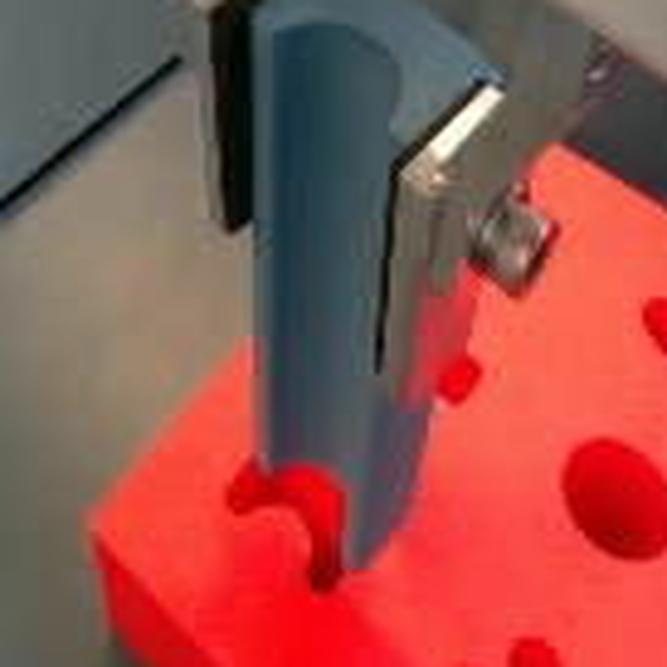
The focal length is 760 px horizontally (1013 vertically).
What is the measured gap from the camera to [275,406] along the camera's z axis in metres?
0.18

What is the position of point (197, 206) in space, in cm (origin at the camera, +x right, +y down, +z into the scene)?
(-6.7, -4.6, 37.4)

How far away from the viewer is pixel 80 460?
11.43 inches

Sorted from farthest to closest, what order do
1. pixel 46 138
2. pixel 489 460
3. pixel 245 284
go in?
pixel 46 138 → pixel 245 284 → pixel 489 460

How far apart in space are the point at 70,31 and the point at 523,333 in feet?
0.86

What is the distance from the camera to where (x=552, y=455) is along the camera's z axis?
250 mm

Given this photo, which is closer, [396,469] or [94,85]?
[396,469]

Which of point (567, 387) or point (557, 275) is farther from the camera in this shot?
point (557, 275)

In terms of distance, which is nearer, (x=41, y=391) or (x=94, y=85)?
(x=41, y=391)

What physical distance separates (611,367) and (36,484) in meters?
0.21

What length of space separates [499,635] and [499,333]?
9.1cm

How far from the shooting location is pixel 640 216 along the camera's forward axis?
317mm

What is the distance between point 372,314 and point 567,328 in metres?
0.15

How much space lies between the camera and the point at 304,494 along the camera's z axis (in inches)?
9.74

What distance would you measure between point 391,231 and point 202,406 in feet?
0.47

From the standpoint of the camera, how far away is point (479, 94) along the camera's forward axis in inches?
4.64

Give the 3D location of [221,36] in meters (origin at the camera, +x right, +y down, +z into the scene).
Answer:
(-0.019, -0.038, 0.131)

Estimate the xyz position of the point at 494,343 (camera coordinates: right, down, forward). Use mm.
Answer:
(57, 3, 274)

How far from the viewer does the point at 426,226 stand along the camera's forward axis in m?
0.11

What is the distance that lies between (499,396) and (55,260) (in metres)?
0.21

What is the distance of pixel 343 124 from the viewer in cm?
13.8

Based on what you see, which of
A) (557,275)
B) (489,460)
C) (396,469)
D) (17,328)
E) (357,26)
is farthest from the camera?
(17,328)

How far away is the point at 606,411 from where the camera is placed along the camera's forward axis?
0.857 feet
